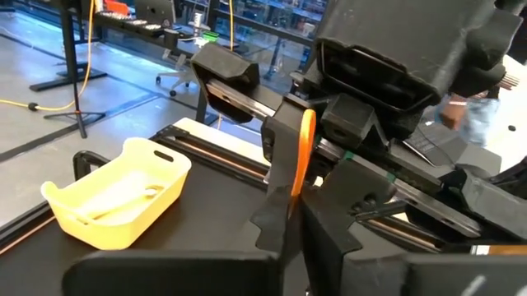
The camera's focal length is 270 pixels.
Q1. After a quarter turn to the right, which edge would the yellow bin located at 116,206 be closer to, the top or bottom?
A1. Top

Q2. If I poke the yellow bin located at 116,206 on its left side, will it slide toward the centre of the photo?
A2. Yes

